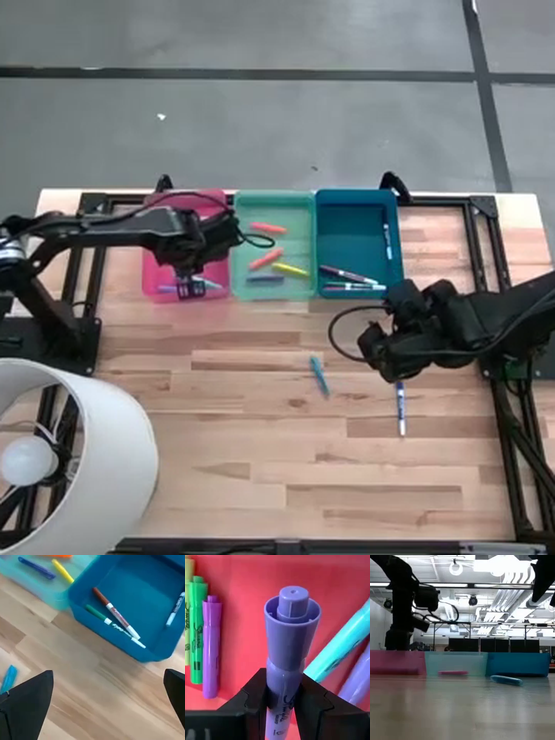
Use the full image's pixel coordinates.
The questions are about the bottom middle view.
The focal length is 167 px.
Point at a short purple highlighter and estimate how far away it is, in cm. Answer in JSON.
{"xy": [210, 645], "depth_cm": 18.1}
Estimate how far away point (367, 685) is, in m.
0.138
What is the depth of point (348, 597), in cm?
13.2
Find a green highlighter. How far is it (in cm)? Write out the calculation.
Pixel: (196, 632)
Opposite edges: (198, 576), (198, 684)
Size in the image = 684 - 576 = 108 px
True size ≈ 12.3 cm
Depth = focal length * true size / size in the image = 167 * 12.3 / 108 = 19.0 cm
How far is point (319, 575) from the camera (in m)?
0.135
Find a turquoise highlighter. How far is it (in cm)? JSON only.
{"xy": [358, 627], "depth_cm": 12.3}
